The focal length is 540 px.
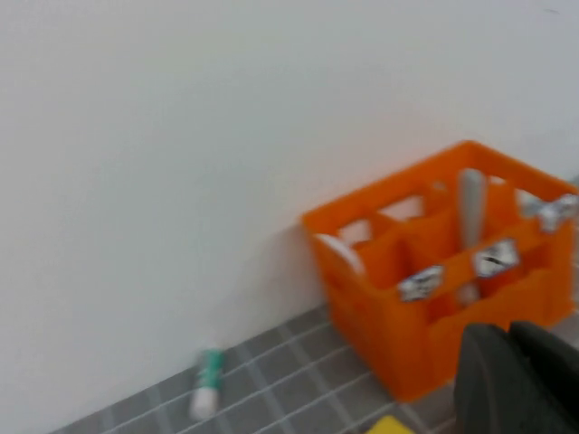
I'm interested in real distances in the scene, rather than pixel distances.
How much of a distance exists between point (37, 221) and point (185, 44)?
0.630 ft

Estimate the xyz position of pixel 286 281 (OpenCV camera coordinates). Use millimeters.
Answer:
(0, 62, 593)

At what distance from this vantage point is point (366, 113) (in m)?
0.534

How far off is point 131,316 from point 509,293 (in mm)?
353

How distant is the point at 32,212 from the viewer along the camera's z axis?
0.456 m

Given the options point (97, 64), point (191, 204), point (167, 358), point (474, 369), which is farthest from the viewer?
point (167, 358)

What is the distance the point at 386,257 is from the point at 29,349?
351 mm

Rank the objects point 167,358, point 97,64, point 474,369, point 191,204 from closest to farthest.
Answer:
point 474,369 → point 97,64 → point 191,204 → point 167,358

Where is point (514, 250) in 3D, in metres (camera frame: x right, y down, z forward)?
(0.193, 0.022, 0.467)

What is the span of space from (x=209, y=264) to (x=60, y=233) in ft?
0.465

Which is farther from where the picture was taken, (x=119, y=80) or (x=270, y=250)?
(x=270, y=250)

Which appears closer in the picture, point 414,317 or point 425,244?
point 414,317

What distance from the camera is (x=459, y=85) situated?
1.805 feet

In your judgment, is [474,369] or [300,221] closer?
[474,369]

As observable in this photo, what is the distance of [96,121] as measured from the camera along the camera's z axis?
44.6cm

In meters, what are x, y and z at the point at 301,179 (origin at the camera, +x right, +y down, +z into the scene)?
(0.015, -0.045, 0.543)

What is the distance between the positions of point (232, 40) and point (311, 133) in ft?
0.381

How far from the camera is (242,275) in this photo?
0.567 m

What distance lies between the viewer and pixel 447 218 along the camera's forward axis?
559 millimetres

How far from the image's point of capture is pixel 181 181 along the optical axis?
496 mm

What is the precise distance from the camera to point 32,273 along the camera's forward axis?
479 millimetres

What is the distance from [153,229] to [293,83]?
0.185 metres

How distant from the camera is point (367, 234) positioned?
23.28 inches
